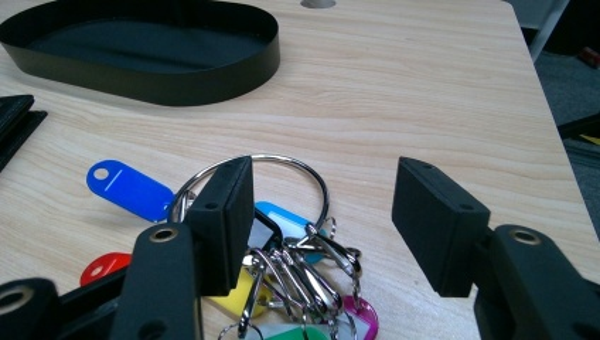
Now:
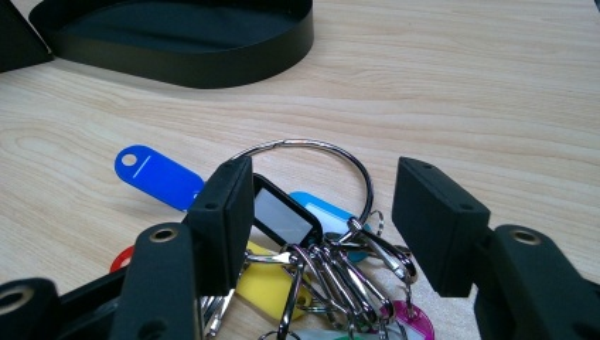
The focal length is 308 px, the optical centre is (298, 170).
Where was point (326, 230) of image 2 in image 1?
[285, 235]
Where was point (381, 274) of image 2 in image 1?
[335, 273]
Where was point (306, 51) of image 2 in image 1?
[273, 72]
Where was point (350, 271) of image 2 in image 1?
[306, 271]
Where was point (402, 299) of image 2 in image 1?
[351, 294]
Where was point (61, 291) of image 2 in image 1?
hidden
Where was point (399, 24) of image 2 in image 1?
[358, 49]
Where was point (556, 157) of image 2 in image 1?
[487, 169]
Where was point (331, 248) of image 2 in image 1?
[290, 251]
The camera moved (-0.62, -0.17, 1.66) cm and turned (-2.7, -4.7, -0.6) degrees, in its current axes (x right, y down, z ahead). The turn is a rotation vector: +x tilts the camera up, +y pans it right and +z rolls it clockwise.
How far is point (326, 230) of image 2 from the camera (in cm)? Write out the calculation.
Same point in image 1: (285, 235)
Lens distortion: small
Corrected for the turn = (285, 235) rotated by (2.7, 4.7, 0.6) degrees = (310, 220)
Disparity in x = 310 - 326 = -16 px
Pixels from centre = 310 - 298 = 12 px
Depth = (focal length * move right - pixels from centre * move ahead) / disparity = (308 * (-0.62) - 12 * 1.66) / (-16) = (-190.96 - 19.92) / (-16) = -210.88 / (-16) = 13.2 cm
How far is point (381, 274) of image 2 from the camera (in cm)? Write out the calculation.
Same point in image 1: (335, 273)
Lens distortion: small
Corrected for the turn = (335, 273) rotated by (2.7, 4.7, 0.6) degrees = (359, 259)
Disparity in x = 359 - 381 = -22 px
Pixels from centre = 359 - 298 = 61 px
Depth = (focal length * move right - pixels from centre * move ahead) / disparity = (308 * (-0.62) - 61 * 1.66) / (-22) = (-190.96 - 101.26) / (-22) = -292.22 / (-22) = 13.3 cm
